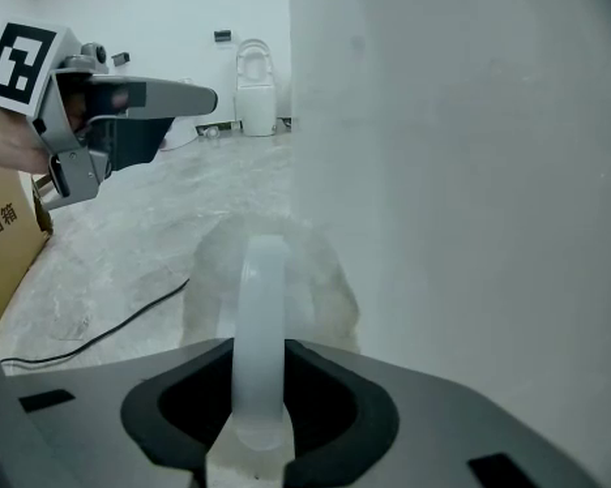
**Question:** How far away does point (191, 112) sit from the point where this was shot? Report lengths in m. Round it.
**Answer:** 0.13 meters

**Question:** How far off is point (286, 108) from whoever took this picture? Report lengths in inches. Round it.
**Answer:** 85 inches

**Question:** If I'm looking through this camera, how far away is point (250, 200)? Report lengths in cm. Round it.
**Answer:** 71 centimeters

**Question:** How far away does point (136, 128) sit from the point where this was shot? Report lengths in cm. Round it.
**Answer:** 13 centimeters

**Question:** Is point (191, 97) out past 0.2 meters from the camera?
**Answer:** no

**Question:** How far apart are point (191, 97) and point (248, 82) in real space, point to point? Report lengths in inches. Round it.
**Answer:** 88 inches

